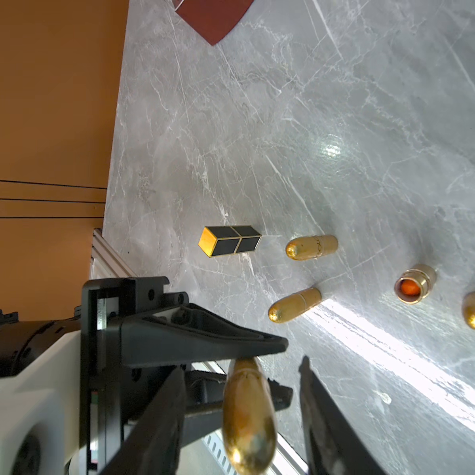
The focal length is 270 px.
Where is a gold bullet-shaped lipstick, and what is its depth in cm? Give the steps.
Pixel: (249, 424)
Opposite edges: (223, 418), (275, 414)
Apparent size = √((275 - 223)² + (418 - 414)²) = 52 px
Actual size ≈ 1.9 cm
Depth = focal length × actual size / apparent size = 270 × 1.9 / 52 = 9.9 cm
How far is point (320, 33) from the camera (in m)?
0.27
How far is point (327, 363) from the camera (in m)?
0.27
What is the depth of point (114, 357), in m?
0.13
